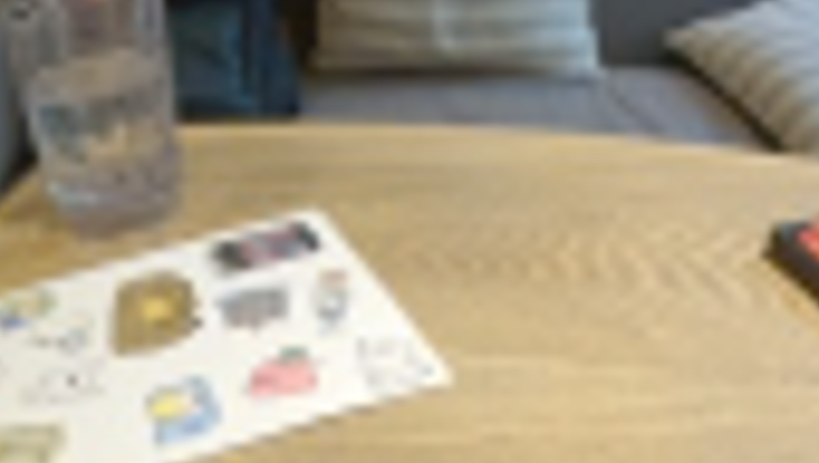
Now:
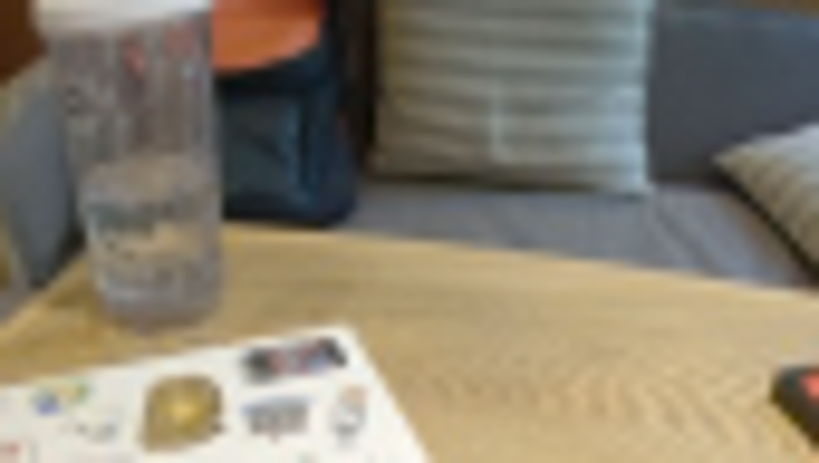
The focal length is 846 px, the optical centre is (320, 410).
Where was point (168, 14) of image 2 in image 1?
out of view
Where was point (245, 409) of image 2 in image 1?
[220, 303]
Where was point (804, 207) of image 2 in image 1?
[760, 81]
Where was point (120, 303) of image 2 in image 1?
[76, 208]
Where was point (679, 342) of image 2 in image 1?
[665, 205]
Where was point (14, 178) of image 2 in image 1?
out of view
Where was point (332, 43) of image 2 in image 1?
out of view
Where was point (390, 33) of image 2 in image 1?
out of view
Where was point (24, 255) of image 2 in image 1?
out of view
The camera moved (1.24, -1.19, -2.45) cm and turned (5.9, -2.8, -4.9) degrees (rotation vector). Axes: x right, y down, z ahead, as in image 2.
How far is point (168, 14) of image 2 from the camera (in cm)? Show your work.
Same point in image 1: out of view, so can't triangulate
Depth by eye ≈ 37.7 cm
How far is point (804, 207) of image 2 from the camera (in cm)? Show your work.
Same point in image 1: (760, 81)
Lens distortion: too large to triangulate
Depth by eye ≈ 102.9 cm
